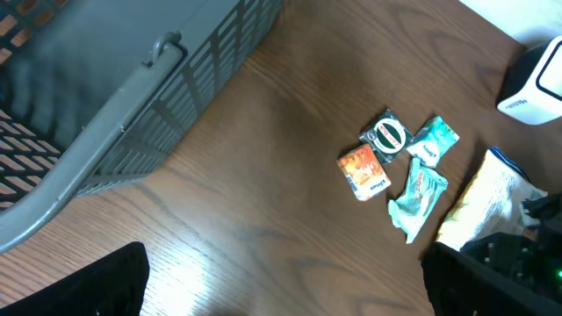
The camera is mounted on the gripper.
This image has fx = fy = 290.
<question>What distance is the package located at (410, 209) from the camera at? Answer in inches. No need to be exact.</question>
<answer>The package located at (410, 209) sits about 17 inches away.</answer>
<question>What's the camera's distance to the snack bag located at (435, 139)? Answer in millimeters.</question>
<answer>It's about 452 millimeters away.</answer>
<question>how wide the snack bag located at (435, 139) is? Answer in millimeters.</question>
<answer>70 millimeters wide.</answer>
